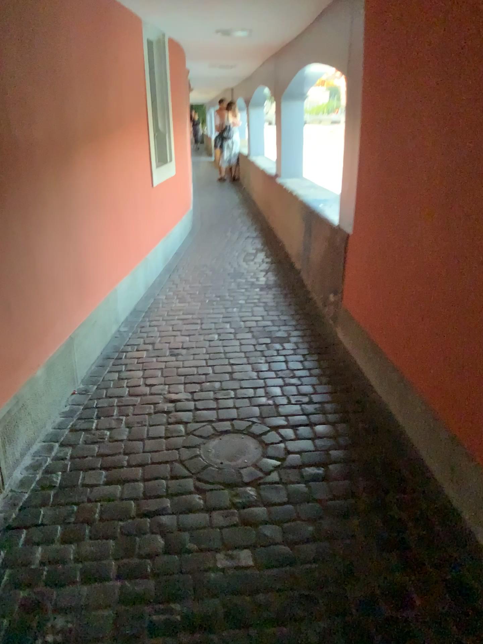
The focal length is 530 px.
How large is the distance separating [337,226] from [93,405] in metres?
2.09

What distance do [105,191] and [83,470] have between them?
1784 millimetres

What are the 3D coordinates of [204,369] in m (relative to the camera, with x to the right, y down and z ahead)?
(-0.20, 0.30, 2.91)

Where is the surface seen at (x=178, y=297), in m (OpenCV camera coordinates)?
(-0.47, -0.14, 4.03)

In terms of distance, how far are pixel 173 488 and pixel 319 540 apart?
0.57 metres

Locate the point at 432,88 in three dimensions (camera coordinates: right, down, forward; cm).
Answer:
(70, -83, 195)

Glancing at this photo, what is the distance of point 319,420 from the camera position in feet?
7.89

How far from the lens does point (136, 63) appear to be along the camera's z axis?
12.9ft

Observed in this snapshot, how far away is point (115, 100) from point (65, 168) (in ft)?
3.53

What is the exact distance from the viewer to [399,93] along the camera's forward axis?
226cm

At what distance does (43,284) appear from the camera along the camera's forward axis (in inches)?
91.3

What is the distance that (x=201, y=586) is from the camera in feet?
5.20

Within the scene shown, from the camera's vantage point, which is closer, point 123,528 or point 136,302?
point 123,528

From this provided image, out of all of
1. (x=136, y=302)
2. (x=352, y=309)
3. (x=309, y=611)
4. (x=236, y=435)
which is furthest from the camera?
(x=136, y=302)

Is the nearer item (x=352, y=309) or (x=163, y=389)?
(x=163, y=389)

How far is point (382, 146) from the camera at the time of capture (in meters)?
2.52

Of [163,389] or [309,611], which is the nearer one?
[309,611]

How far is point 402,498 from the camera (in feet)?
6.33

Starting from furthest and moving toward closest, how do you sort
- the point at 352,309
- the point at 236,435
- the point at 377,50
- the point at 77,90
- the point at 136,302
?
the point at 136,302
the point at 352,309
the point at 77,90
the point at 377,50
the point at 236,435

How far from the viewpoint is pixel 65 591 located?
158 cm

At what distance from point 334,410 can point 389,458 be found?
404mm

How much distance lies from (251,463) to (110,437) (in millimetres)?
637

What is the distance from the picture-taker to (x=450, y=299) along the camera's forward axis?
1.89m
